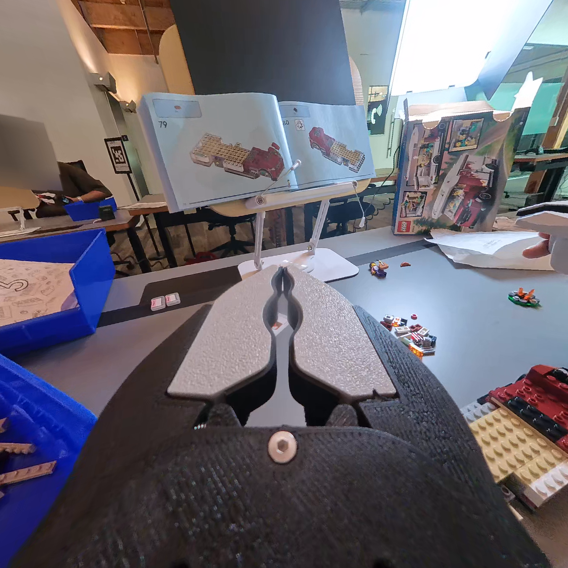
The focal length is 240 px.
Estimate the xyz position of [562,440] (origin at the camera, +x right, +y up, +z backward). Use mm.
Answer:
(192, -107, -164)

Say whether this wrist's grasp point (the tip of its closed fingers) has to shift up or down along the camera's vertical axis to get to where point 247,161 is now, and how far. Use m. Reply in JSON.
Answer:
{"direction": "up", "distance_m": 0.160}

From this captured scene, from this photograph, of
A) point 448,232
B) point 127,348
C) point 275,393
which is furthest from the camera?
point 448,232

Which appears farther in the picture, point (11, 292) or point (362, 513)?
point (11, 292)

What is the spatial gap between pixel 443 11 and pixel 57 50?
4.627m

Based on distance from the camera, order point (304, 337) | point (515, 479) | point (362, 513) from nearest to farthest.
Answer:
point (362, 513), point (304, 337), point (515, 479)

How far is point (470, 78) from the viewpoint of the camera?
60.3 centimetres

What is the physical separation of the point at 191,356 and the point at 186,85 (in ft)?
1.211

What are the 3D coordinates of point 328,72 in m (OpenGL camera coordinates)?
(0.073, 0.350, -0.394)

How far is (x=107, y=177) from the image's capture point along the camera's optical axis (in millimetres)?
3610

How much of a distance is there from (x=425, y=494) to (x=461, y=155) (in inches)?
27.39

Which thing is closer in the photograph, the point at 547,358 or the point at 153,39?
the point at 547,358

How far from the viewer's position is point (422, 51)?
554mm

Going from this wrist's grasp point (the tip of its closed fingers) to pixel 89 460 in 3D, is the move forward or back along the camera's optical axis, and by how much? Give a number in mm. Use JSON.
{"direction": "back", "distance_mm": 93}

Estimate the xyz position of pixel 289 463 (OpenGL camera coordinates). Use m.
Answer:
(0.001, -0.036, -0.048)

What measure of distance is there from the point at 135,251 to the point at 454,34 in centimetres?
196.0

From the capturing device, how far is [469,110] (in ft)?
1.990

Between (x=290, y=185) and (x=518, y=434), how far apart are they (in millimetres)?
355

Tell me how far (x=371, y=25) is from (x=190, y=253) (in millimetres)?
4752

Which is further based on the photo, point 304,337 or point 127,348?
point 127,348

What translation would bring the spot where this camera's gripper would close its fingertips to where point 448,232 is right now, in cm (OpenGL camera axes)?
(41.1, 12.0, -44.9)

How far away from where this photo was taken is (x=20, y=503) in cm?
17.5

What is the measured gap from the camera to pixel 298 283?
10.9cm

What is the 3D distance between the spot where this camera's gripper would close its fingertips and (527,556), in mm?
125

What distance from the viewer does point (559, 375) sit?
194 mm

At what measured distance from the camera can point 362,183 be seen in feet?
1.492

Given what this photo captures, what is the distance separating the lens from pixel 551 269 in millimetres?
415
